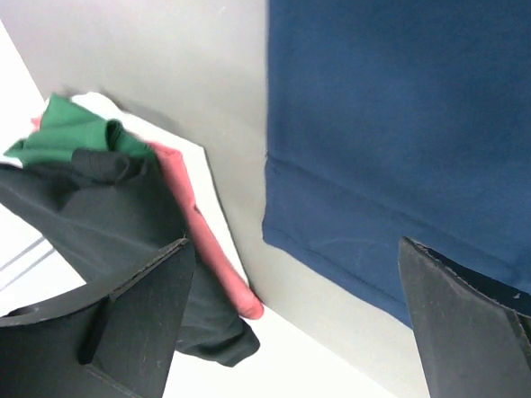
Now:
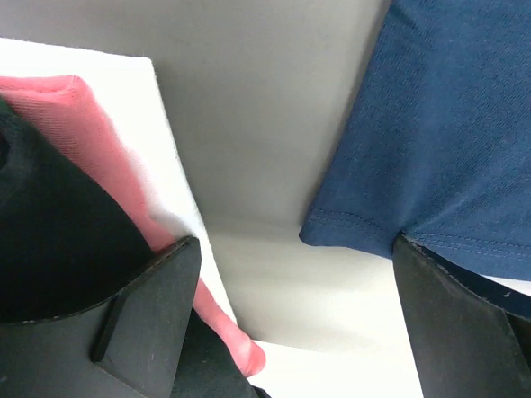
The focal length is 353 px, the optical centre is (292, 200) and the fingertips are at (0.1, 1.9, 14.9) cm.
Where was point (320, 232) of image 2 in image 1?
[270, 237]
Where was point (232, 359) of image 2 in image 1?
[232, 297]
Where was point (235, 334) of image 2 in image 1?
[240, 285]
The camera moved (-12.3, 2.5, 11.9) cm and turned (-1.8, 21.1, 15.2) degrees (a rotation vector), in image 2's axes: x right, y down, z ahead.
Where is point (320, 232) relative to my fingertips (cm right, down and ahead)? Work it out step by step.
Same point in image 1: (270, 237)
Lens distortion: small
Without the rotation = (270, 237) rotated by (1.8, -21.1, -15.2) degrees = (142, 252)
Disparity in x = 142 - 320 = -178 px
Pixels from centre = 142 - 292 = -150 px
Depth = (focal length * move right - pixels from centre * move ahead) / disparity = (353 * (-12.3) - (-150) * 11.9) / (-178) = (-4341.9 - (-1785)) / (-178) = -2556.9 / (-178) = 14.4 cm
Right of the camera = (x - centre x) * depth / focal length = (320 - 292) * 14.4 / 353 = 1.1 cm
Down from the camera = (y - centre y) * depth / focal length = (232 - 200) * 14.4 / 353 = 1.3 cm
From the fingertips = (right, down, depth) - fingertips = (1.1, 1.3, 14.4) - (0.1, 1.9, 14.9) = (1.0, -0.6, -0.5) cm
Is that point where the fingertips would close? yes
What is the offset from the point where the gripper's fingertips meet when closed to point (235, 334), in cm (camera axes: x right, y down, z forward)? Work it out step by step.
Same point in image 1: (240, 285)
Lens distortion: small
Without the rotation = (240, 285) rotated by (1.8, -21.1, -15.2) degrees = (123, 313)
Disparity in x = 123 - 235 = -112 px
Pixels from centre = 123 - 292 = -169 px
Depth = (focal length * move right - pixels from centre * move ahead) / disparity = (353 * (-12.3) - (-169) * 11.9) / (-112) = (-4341.9 - (-2011.1)) / (-112) = -2330.8 / (-112) = 20.8 cm
Right of the camera = (x - centre x) * depth / focal length = (235 - 292) * 20.8 / 353 = -3.4 cm
Down from the camera = (y - centre y) * depth / focal length = (334 - 200) * 20.8 / 353 = 7.9 cm
From the fingertips = (right, down, depth) - fingertips = (-3.4, 7.9, 20.8) - (0.1, 1.9, 14.9) = (-3.5, 6.0, 5.9) cm
Is that point where the fingertips would close? no
